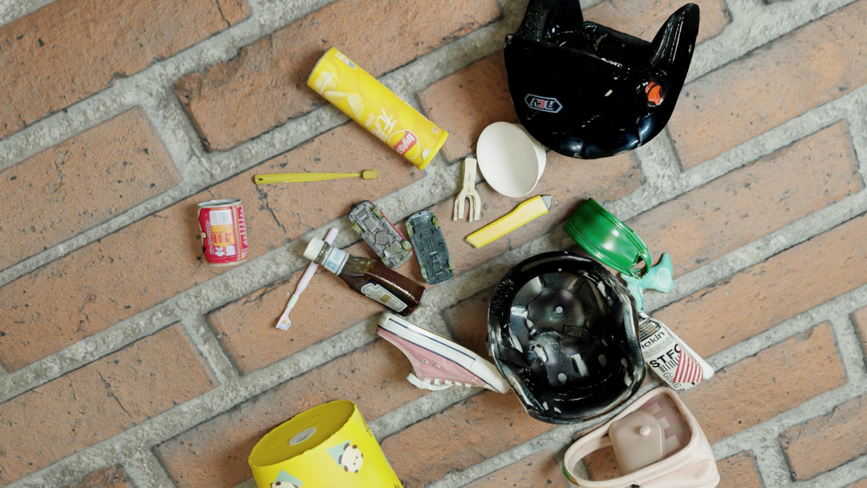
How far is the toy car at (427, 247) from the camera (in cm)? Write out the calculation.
Edge pixels: (418, 212), (441, 283)
True size across the view ≈ 12.0 cm
Apparent size = √((441 − 418)² + (283 − 212)²) = 75 px
Focal length ≈ 620 px
Distance = focal length × true size / apparent size = 620 × 12.0 / 75 = 99.2 cm
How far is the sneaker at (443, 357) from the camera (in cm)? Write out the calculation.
Edge pixels: (376, 328), (507, 391)
True size across the view ≈ 23.5 cm
Apparent size = √((507 − 376)² + (391 − 328)²) = 145 px
Distance = focal length × true size / apparent size = 620 × 23.5 / 145 = 100.5 cm
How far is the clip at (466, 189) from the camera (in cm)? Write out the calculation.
Edge pixels: (474, 157), (468, 221)
True size across the view ≈ 10.0 cm
Apparent size = √((474 − 468)² + (221 − 157)²) = 64 px
Distance = focal length × true size / apparent size = 620 × 10.0 / 64 = 96.9 cm
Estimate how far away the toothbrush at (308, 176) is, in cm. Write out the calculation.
Edge pixels: (253, 179), (377, 173)
True size across the view ≈ 19.3 cm
Apparent size = √((377 − 253)² + (179 − 173)²) = 124 px
Distance = focal length × true size / apparent size = 620 × 19.3 / 124 = 96.5 cm
